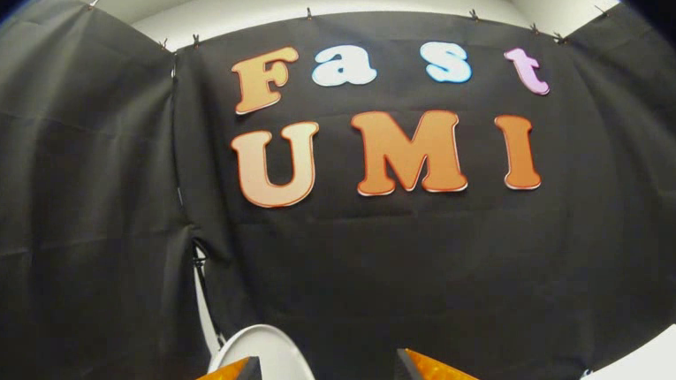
Q: how much farther is the spot at (219, 281) compared to the black cloth wall seen at (460, 285)
[centimeters] Round it.
A: 24
